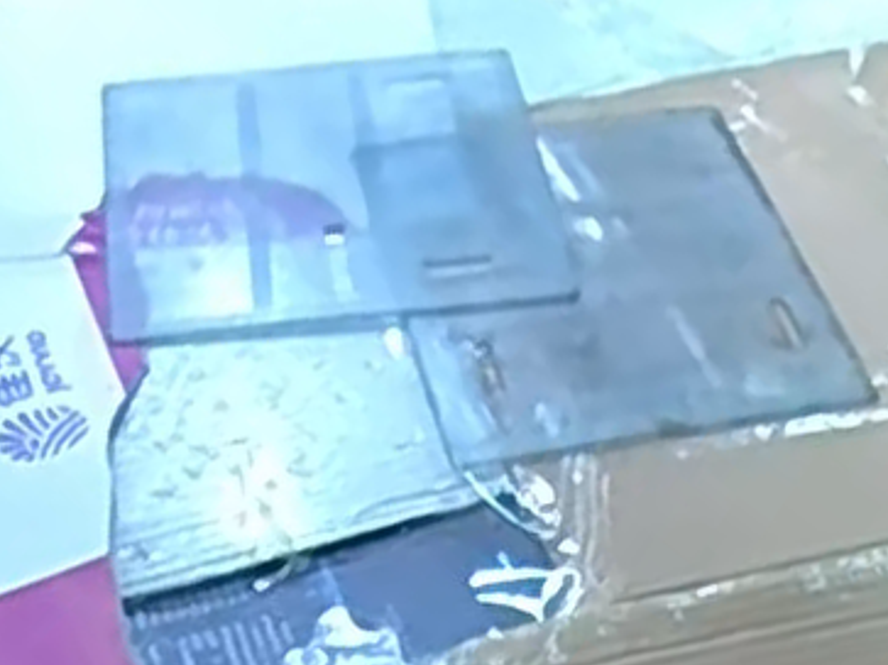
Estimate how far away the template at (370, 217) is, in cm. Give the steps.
Endpoints: (105, 220), (550, 178)
Physical size ≈ 22.0 cm
Size in pixels = sqrt((550 - 105)^2 + (220 - 178)^2) = 447 px
Focal length ≈ 1590 px
Distance from the camera = focal length * physical size / size in pixels = 1590 * 22.0 / 447 = 78.3 cm
